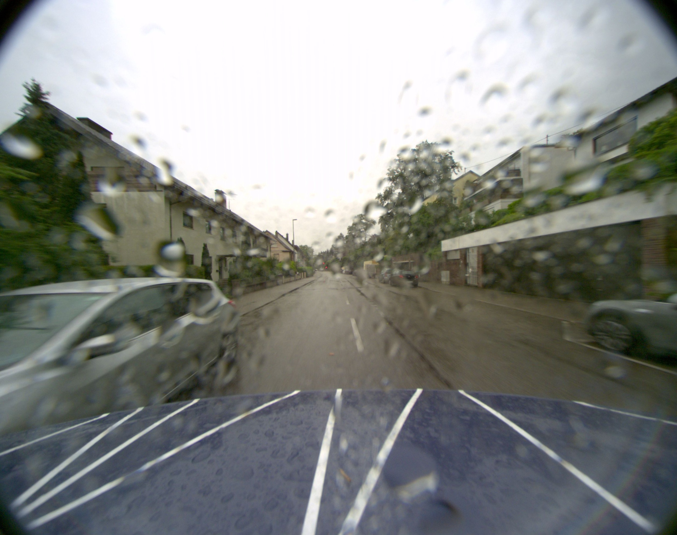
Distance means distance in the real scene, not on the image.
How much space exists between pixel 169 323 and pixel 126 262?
49.3 ft

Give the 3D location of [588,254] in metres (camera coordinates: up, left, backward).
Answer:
(0.57, -9.07, -8.68)

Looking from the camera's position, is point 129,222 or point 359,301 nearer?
point 359,301

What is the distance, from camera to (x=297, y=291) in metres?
18.8

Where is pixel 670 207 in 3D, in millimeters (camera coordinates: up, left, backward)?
(1707, -9003, -6478)

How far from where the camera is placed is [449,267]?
1913cm

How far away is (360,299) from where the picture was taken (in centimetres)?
1208

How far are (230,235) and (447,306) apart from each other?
21.0m

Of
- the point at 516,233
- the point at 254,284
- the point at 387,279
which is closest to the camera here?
the point at 516,233

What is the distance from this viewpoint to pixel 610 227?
306 inches

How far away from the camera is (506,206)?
26.6m

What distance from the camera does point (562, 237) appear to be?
9.60 meters

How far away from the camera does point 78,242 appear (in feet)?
19.5

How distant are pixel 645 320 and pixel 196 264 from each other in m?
20.4

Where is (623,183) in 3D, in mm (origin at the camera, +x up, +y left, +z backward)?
(2646, -8674, -7269)

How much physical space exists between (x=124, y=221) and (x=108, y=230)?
1.01m

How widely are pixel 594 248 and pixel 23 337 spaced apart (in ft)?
45.0

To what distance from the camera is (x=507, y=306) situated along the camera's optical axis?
32.3ft

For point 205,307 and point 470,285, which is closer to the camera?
point 205,307

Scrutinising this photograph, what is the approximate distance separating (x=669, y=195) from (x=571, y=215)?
2.66 m

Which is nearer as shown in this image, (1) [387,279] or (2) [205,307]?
(2) [205,307]

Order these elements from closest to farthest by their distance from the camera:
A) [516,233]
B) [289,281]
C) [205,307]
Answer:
[205,307] < [516,233] < [289,281]

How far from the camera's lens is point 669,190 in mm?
6460
